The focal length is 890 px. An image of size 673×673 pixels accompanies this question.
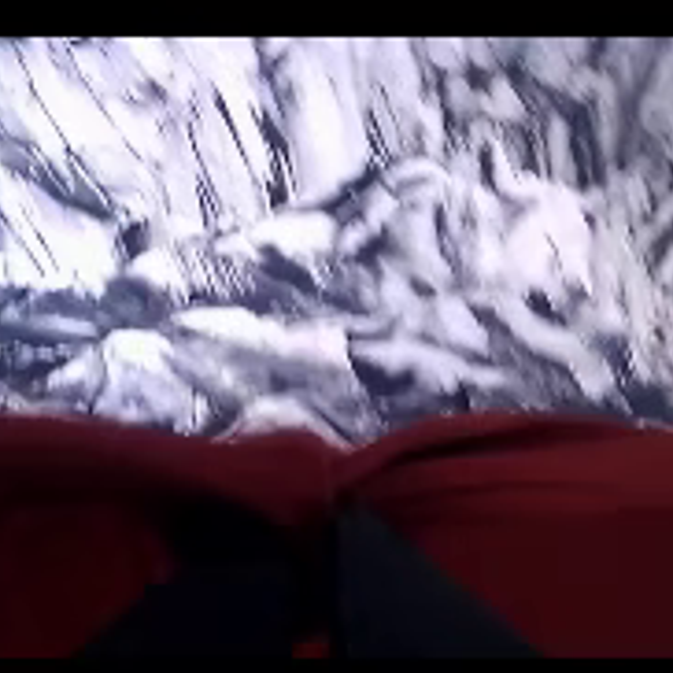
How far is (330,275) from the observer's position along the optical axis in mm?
374

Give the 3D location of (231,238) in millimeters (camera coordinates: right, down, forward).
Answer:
(-42, -39, 351)

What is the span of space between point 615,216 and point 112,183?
25.9cm

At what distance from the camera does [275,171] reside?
36.1cm

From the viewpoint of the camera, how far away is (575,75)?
1.457 ft

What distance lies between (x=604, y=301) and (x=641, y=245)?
0.039 meters

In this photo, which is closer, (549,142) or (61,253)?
(61,253)

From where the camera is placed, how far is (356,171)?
1.250 ft

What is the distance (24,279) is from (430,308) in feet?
0.581

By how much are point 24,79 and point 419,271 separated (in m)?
0.181

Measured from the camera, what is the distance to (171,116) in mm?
339

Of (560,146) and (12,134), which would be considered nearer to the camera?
(12,134)

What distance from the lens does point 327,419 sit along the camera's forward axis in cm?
37.2

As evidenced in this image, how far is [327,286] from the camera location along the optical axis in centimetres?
37.3

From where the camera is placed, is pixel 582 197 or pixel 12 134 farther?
pixel 582 197

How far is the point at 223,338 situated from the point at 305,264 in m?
0.048

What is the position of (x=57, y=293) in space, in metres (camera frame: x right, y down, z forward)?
(-0.100, -0.015, 0.315)

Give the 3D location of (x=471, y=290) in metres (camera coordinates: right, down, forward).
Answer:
(0.062, -0.021, 0.411)

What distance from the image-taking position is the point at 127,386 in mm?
328

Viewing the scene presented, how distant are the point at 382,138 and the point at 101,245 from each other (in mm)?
134

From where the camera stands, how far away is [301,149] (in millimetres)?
367
